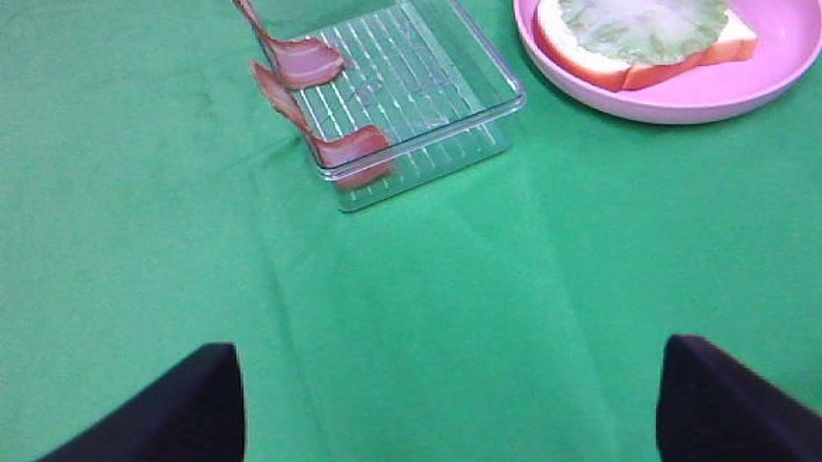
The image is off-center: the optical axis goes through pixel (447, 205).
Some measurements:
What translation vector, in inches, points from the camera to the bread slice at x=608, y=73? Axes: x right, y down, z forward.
(4.2, -3.4, 18.1)
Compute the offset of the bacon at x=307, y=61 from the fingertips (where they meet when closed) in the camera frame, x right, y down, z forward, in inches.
(-4.0, -5.3, 14.9)
